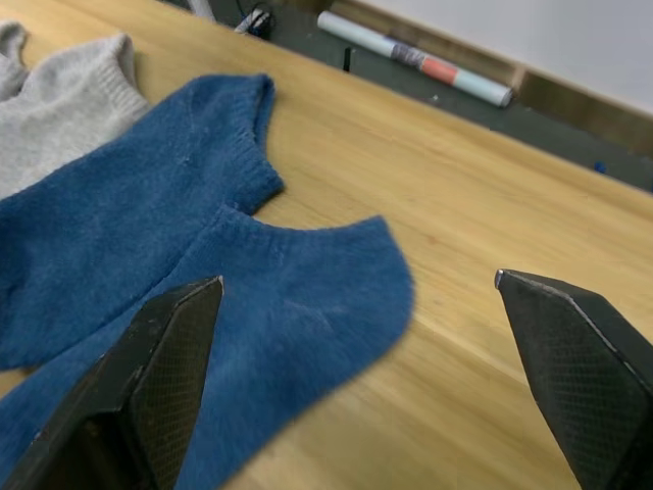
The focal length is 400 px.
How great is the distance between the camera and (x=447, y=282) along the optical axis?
0.154 meters

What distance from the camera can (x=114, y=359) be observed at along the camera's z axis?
0.063 meters

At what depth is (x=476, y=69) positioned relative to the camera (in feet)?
3.268

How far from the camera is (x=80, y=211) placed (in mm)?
182

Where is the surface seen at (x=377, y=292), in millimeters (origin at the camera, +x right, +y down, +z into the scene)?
(20, 19, 154)

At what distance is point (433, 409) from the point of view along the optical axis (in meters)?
0.133

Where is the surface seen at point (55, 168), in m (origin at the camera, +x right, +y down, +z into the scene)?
(-0.139, -0.037, 0.201)

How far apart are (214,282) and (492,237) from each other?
11.5cm

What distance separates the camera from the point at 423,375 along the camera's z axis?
0.138 metres

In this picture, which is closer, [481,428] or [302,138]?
[481,428]

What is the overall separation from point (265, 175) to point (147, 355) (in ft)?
0.425

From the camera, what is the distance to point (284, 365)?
0.469 feet

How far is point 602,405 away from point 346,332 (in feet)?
0.302

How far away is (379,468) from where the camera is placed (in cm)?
12.7

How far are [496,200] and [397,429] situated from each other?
0.102 meters

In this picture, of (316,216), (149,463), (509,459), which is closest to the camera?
(149,463)

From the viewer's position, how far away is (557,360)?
78 millimetres

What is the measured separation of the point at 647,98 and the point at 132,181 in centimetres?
104.3

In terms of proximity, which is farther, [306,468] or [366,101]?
[366,101]

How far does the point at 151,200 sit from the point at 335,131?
0.312ft

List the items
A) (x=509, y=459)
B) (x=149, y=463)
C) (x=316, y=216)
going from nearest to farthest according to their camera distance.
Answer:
1. (x=149, y=463)
2. (x=509, y=459)
3. (x=316, y=216)

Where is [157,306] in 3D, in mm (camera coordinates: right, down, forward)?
(-33, 12, 76)
